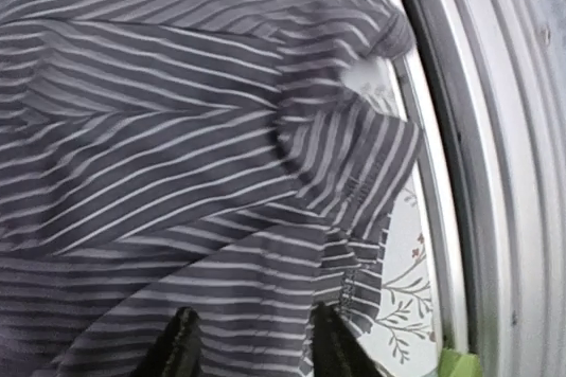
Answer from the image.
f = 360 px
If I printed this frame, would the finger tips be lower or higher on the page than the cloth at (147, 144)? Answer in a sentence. The finger tips are lower in the frame.
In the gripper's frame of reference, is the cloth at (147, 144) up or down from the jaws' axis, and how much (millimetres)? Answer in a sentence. It's 30 mm up.
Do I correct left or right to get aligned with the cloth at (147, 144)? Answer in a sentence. Pretty sure it's left.
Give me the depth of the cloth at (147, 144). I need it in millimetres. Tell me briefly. 130 mm from the camera.
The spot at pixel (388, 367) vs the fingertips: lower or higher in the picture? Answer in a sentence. The spot at pixel (388, 367) is lower in the picture.
